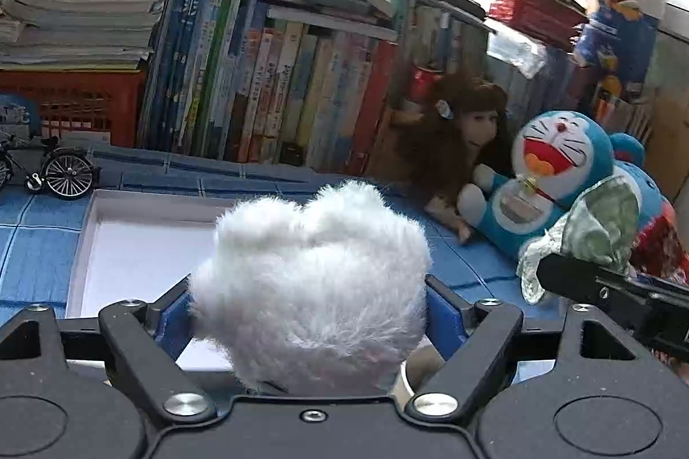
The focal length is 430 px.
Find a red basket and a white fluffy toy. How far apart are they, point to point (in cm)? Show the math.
Red basket: pixel (48, 104), depth ≈ 47.5 cm
White fluffy toy: pixel (316, 275), depth ≈ 12.4 cm
Gap in the image plane ≈ 36.9 cm
Depth gap = 47.5 − 12.4 = 35.1 cm
Distance = √(gap in the image plane² + depth gap²) = √(36.9² + 35.1²) = 50.9 cm
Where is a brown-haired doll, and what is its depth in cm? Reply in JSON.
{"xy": [465, 138], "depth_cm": 63.0}
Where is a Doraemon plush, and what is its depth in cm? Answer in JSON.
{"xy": [544, 173], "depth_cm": 54.3}
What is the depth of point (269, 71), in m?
0.61
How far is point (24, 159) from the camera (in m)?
0.45
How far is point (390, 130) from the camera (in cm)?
68.6
